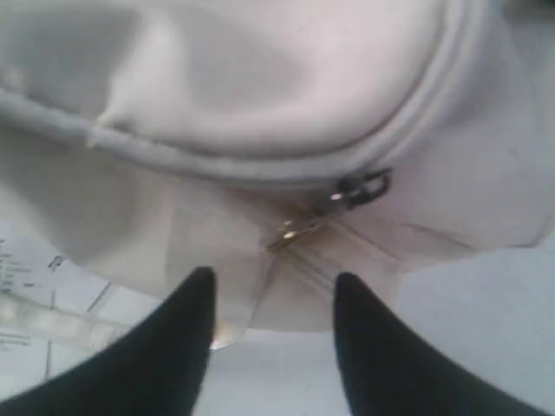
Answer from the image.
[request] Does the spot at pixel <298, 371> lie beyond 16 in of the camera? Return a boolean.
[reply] false
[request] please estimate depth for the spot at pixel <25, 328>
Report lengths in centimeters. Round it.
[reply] 27 cm
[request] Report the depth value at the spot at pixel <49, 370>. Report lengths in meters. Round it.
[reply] 0.27 m
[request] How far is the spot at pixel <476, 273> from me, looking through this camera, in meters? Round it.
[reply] 0.25 m
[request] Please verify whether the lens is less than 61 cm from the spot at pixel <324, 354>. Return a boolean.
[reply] true
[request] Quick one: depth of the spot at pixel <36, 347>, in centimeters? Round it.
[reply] 27 cm
